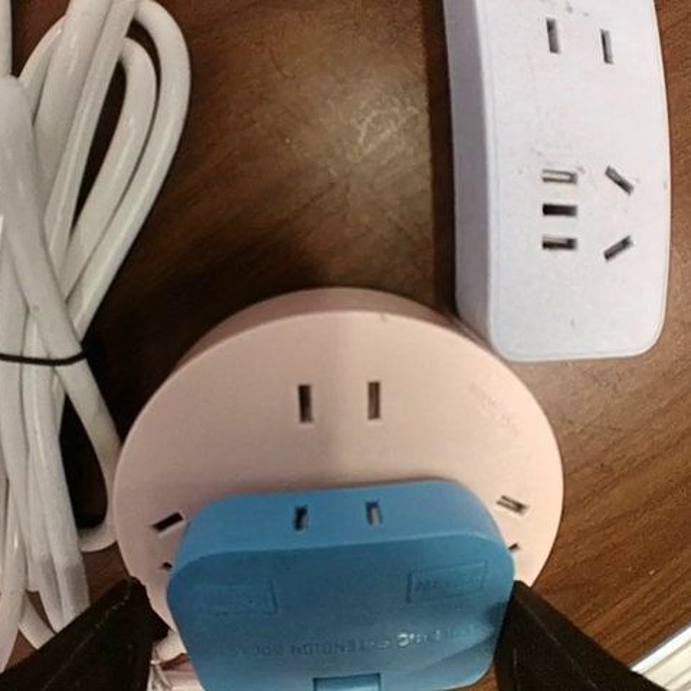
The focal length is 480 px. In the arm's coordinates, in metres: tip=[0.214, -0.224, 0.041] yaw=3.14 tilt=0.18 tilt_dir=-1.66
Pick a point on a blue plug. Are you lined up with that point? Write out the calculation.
Blue plug: pixel (341, 583)
Spot straight below the gripper: (322, 610)
Gap right in the image: about 0.003 m
Gap up in the image: about 0.017 m
Image right, in the arm's axes = (cos(yaw), sin(yaw)) = (cos(3.14), sin(3.14)) = (-1.000, 0.002)
Image up, in the arm's axes = (-sin(yaw), cos(yaw)) = (-0.002, -1.000)
Move = gap right * image right + gap up * image up = 0.003 * (-1.000, 0.002) + 0.017 * (-0.002, -1.000) = (-0.003, -0.017) m
Goal = tip + move = (0.214, -0.224) + (-0.003, -0.017) = (0.211, -0.241) m
Distance to move = sqrt((-0.003)^2 + (-0.017)^2) = 0.017 m
Lined up (within 0.02 m)? 0.017 < 0.02, so yes
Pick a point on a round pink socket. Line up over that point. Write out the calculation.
Round pink socket: pixel (334, 375)
Spot straight below the gripper: (322, 610)
Gap right in the image: about 0.002 m
Gap up in the image: about 0.050 m
Image right, in the arm's axes = (cos(yaw), sin(yaw)) = (cos(3.14), sin(3.14)) = (-1.000, 0.002)
Image up, in the arm's axes = (-sin(yaw), cos(yaw)) = (-0.002, -1.000)
Move = gap right * image right + gap up * image up = 0.002 * (-1.000, 0.002) + 0.050 * (-0.002, -1.000) = (-0.002, -0.050) m
Goal = tip + move = (0.214, -0.224) + (-0.002, -0.050) = (0.212, -0.274) m
Distance to move = sqrt((-0.002)^2 + (-0.050)^2) = 0.050 m
Lined up already (within 0.02 m)? 0.050 >= 0.02, so no
